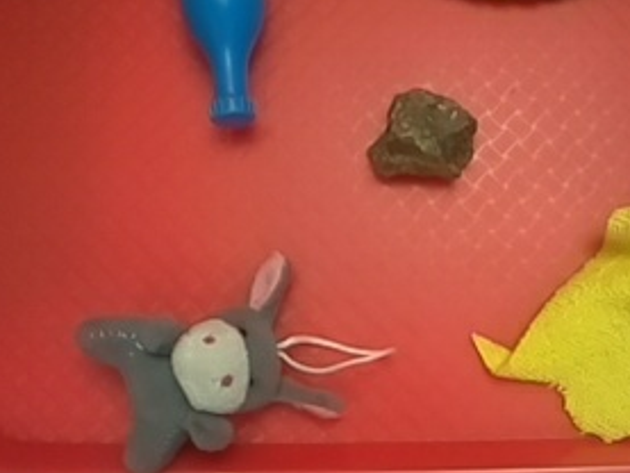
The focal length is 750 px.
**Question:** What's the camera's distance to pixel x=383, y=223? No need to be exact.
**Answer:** 11 inches

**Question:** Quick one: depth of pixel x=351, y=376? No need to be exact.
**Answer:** 11 inches

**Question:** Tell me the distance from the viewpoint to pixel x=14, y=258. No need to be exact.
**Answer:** 12 inches

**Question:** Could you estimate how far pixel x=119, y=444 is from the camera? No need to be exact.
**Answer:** 11 inches

